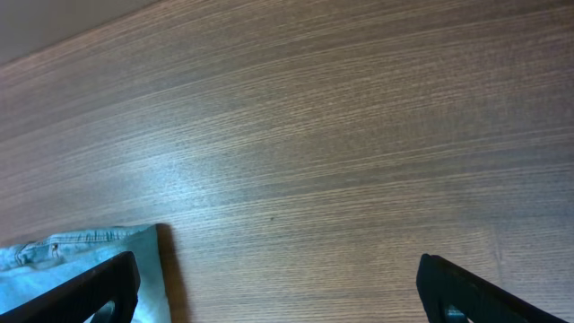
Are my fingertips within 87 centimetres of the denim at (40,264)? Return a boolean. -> true
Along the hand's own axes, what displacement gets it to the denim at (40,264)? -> 28.3 centimetres to the left / 17.7 centimetres down / 18.0 centimetres forward
